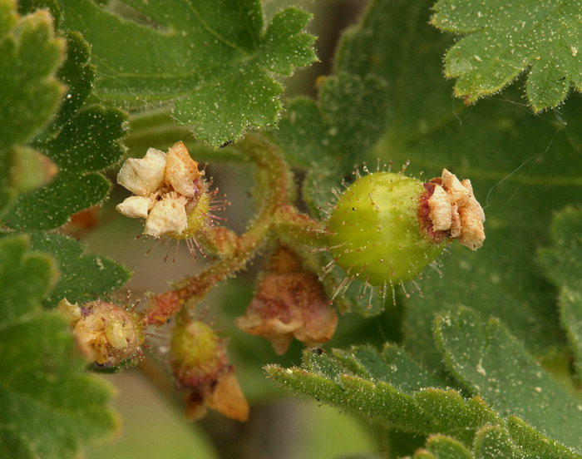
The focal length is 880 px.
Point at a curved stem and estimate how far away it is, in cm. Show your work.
Position in the image: (244, 243)
Opposite edges: (158, 324), (289, 171)
Span in the image = √((289 - 158)² + (324 - 171)²) = 201 px
True span ≈ 1.2 cm
Distance from the camera = focal length × true span / span in the image = 880 × 1.2 / 201 = 5.3 cm
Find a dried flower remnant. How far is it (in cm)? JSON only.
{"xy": [168, 194], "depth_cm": 4.6}
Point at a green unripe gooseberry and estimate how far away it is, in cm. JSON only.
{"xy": [381, 229], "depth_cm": 4.6}
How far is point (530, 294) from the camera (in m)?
0.061
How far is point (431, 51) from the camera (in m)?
0.064
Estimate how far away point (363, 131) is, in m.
0.060
